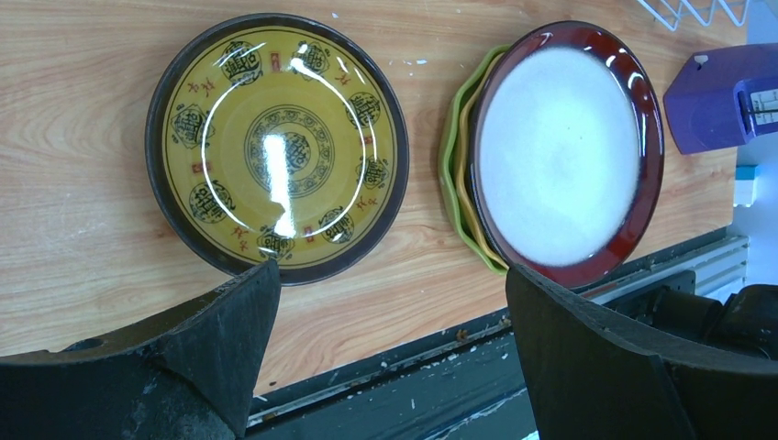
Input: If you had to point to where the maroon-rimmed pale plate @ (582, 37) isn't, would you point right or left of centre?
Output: left
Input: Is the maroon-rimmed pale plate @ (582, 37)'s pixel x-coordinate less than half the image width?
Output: no
